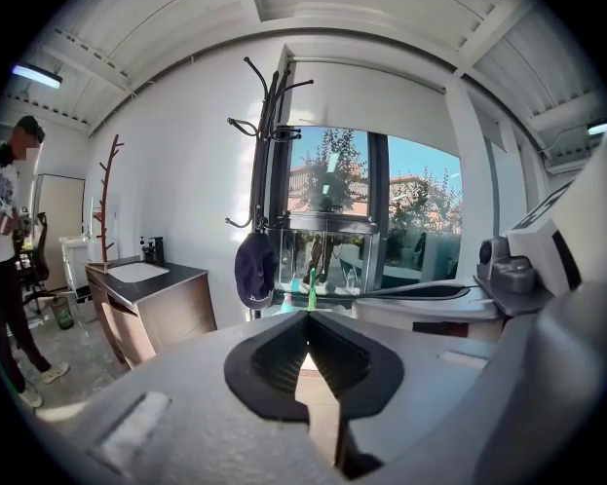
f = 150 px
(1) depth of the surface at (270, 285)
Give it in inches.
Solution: About 17.3 in.
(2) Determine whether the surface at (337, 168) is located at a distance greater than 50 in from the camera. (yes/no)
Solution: No.
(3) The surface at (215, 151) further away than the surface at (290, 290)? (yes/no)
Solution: No.
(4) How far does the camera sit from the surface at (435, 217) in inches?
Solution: About 39.5 in.
